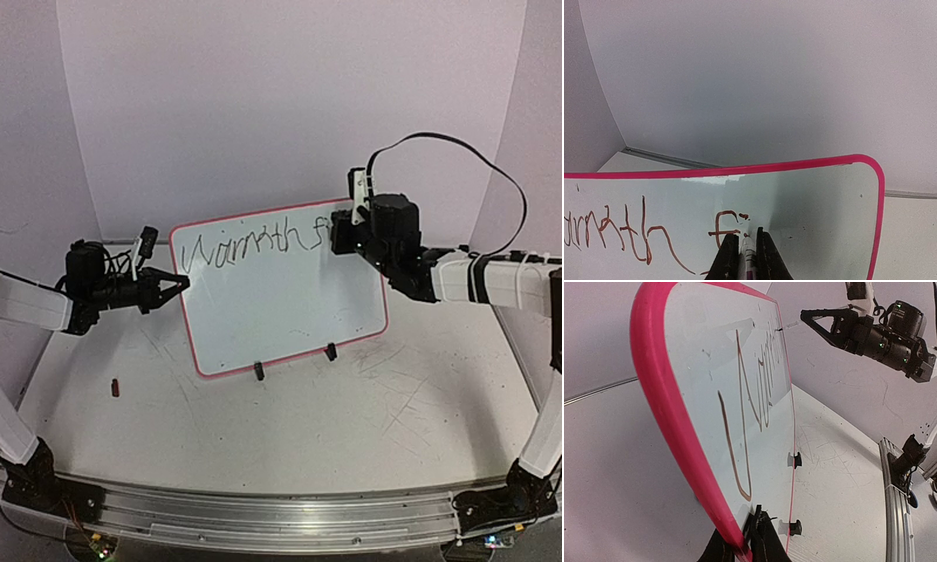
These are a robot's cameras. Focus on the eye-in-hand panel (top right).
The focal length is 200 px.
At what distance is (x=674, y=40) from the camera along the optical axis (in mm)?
397

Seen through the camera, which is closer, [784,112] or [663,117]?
[784,112]

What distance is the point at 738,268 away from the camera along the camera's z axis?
7.5cm

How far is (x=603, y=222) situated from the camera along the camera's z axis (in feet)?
0.492

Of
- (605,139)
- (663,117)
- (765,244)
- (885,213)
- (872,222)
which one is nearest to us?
(765,244)

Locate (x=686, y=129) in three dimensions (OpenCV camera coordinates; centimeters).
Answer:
(-16.7, -3.1, 54.6)

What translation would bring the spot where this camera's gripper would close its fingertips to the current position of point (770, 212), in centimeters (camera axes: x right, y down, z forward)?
(1.5, 0.0, 4.3)

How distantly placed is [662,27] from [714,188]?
1.368 ft

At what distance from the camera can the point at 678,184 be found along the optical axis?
0.467 ft

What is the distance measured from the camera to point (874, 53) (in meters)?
0.283

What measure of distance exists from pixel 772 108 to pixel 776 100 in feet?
0.077

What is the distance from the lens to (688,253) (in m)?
0.143

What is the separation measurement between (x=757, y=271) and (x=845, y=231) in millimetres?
96

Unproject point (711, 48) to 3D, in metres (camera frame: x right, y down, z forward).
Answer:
(-0.071, -0.191, 0.382)

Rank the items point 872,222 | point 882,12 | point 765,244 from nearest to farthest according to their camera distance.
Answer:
point 765,244
point 872,222
point 882,12

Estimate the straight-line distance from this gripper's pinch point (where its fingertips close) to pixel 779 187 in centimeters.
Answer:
5.1

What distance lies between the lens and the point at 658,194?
144 millimetres

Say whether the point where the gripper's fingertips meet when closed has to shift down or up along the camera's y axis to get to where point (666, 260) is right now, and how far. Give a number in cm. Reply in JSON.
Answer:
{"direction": "down", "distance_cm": 5.5}

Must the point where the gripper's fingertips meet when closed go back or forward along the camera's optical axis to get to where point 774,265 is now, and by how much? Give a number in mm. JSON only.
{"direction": "back", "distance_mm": 30}

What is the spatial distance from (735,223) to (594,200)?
0.140 m

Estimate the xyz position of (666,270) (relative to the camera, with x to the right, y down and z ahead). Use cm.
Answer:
(-7.2, 11.7, 14.6)

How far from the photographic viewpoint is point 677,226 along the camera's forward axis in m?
0.143

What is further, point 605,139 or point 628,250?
point 605,139

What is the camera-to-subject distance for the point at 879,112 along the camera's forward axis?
1.105 feet

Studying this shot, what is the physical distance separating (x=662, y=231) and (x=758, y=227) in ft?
0.261

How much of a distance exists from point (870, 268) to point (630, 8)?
647 millimetres

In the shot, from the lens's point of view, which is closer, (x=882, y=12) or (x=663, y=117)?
(x=882, y=12)
